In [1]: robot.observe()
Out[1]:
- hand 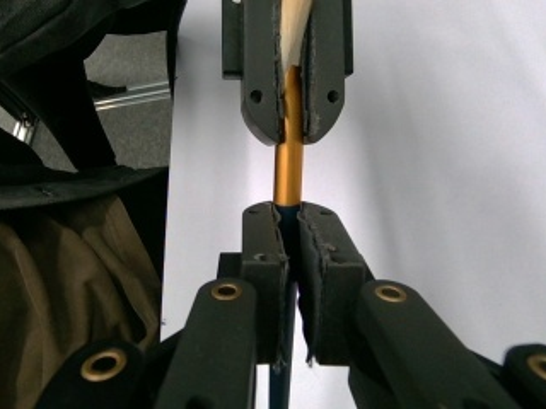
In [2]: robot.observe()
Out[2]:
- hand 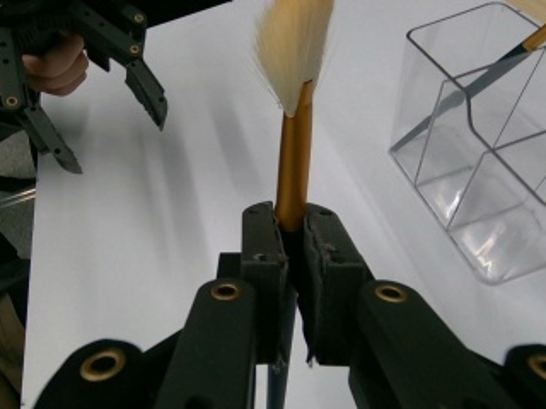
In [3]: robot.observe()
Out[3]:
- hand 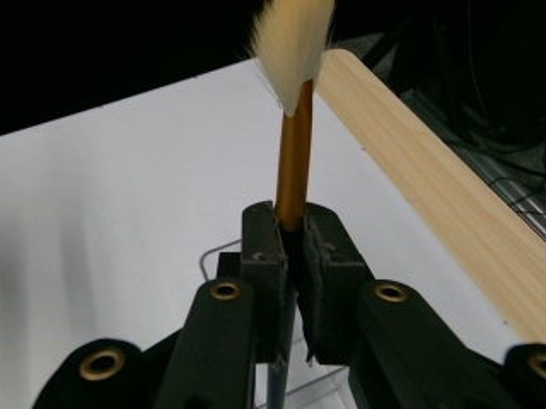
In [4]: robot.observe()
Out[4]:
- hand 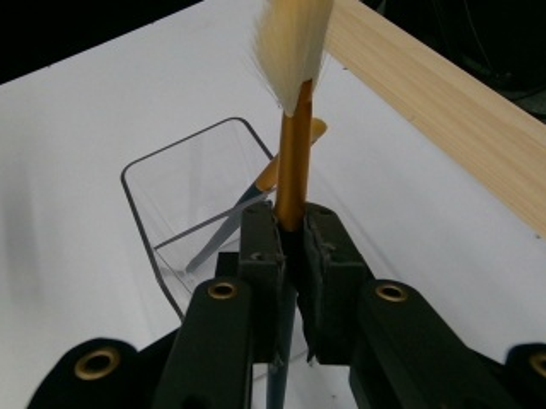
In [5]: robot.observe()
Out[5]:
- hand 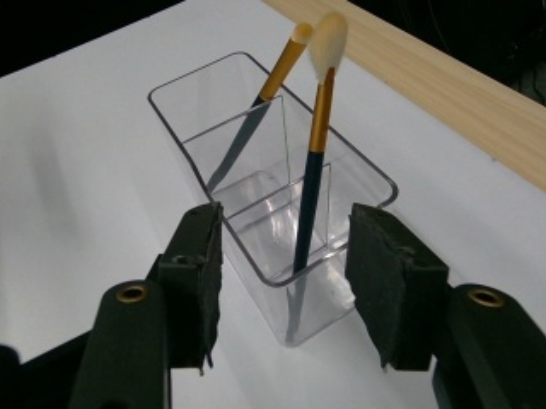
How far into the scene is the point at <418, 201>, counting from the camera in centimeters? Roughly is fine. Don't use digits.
Twenty-six centimetres.
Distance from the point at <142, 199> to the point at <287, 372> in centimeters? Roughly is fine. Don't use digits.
Seventeen centimetres.
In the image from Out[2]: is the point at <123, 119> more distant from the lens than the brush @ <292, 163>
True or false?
True.
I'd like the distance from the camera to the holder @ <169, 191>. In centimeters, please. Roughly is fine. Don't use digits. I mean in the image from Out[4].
Eighteen centimetres.
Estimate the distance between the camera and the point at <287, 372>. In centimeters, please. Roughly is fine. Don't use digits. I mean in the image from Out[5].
Twenty centimetres.
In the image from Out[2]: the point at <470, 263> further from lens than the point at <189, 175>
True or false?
False.
